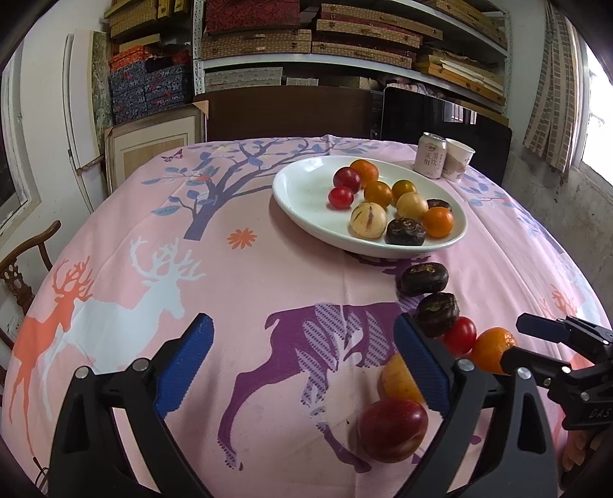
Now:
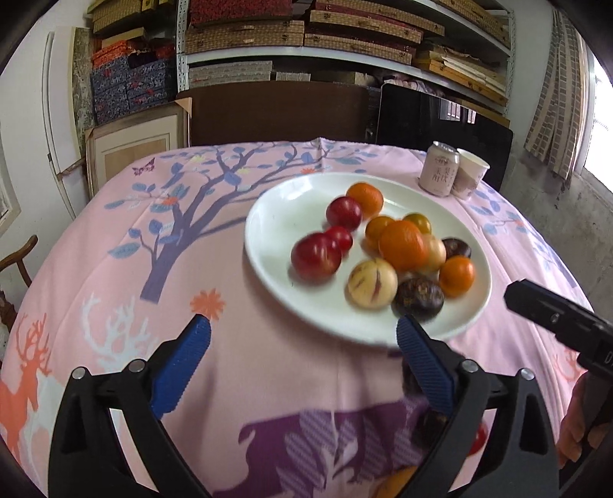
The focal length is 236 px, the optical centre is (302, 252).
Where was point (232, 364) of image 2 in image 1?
[262, 273]
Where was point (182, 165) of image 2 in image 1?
[209, 153]
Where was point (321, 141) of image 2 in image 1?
[329, 136]
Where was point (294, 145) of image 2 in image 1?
[305, 139]
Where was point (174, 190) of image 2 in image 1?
[205, 170]
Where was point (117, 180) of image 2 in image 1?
[149, 165]
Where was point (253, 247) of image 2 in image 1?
[279, 194]
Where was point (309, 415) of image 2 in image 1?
[322, 307]
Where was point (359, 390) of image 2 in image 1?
[362, 293]
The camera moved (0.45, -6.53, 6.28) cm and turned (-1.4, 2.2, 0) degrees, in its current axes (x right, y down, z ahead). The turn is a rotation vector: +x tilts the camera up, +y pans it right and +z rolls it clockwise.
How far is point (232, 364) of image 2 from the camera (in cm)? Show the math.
Same point in image 1: (262, 273)
Lens distortion: too large to triangulate
Estimated depth ~ 14.8 cm
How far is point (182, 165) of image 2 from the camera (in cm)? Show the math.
Same point in image 1: (209, 153)
Lens distortion: too large to triangulate
Estimated depth ~ 38.5 cm
